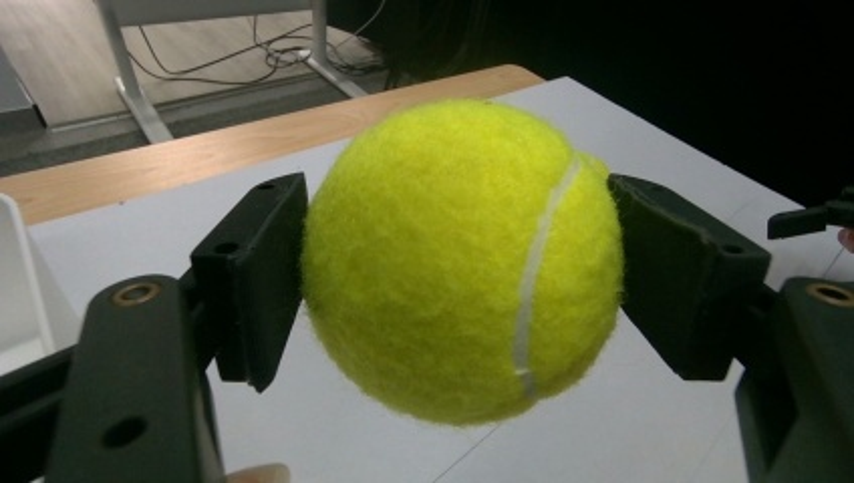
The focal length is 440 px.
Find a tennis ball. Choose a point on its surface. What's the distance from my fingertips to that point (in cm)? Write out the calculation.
Where the fingertips would meet: at (446, 222), depth ≈ 10.8 cm
Tennis ball: at (464, 248), depth ≈ 7.5 cm
Forward = object depth - fingertip depth = 7.5 - 10.8 = -3.3 cm
Right of the fingertips ≈ 0.2 cm
Down from the fingertips ≈ 0.6 cm
Distance = sqrt(forward^2 + right^2 + down^2) = sqrt((-3.3)^2 + 0.2^2 + 0.6^2) = 3.4 cm
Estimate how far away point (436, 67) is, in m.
1.848
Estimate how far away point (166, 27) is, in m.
2.159
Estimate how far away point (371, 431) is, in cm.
24.5
